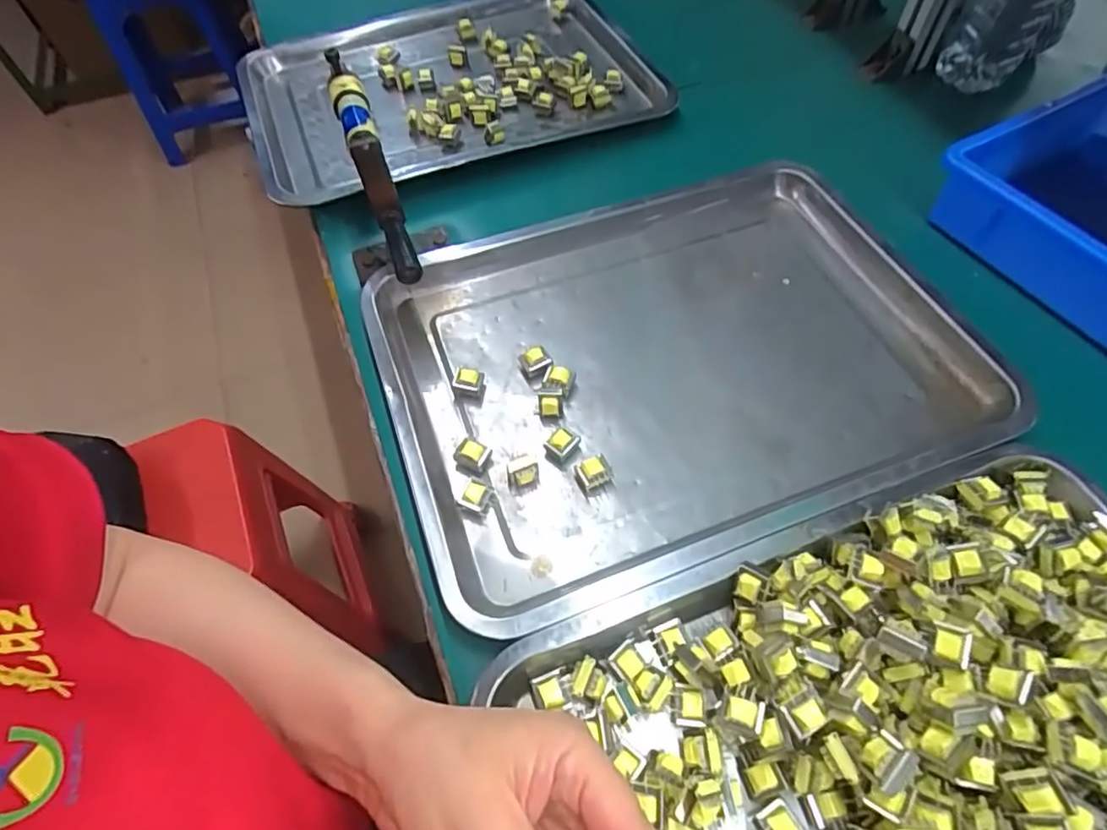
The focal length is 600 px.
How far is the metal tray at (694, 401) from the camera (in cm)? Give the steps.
Edges: (440, 599), (1007, 371)
True size ≈ 43.7 cm
Size in pixels = √((1007 - 440)² + (599 - 371)²) = 611 px
Depth = focal length · true size / size in pixels = 600 · 43.7 / 611 = 42.9 cm
